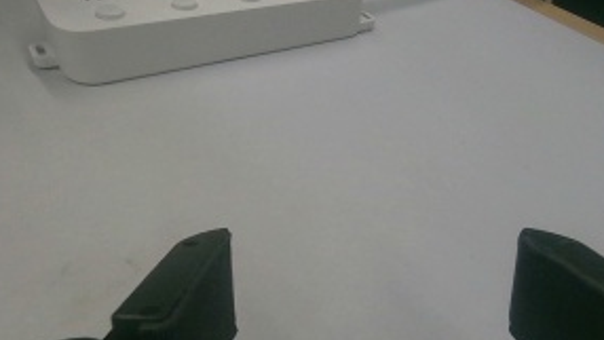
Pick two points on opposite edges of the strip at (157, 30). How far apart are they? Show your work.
Real size ≈ 20.1 cm
Endpoints: (43, 30), (364, 30)
Size in the image = 364 - 43 = 321 px
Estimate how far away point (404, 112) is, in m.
0.271
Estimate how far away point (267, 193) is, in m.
0.212
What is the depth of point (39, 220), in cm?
18.5
